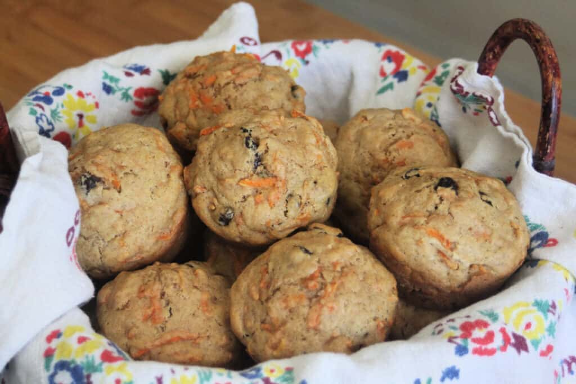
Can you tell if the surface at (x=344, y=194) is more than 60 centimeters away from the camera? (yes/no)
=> no
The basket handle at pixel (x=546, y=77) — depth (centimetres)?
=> That's 40.7 centimeters.
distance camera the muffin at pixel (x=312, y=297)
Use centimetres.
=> About 36.9 centimeters.
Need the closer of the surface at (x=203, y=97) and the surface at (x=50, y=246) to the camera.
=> The surface at (x=50, y=246) is the nearer one.
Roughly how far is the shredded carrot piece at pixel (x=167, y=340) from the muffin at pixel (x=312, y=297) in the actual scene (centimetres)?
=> The distance is about 6.5 centimeters.
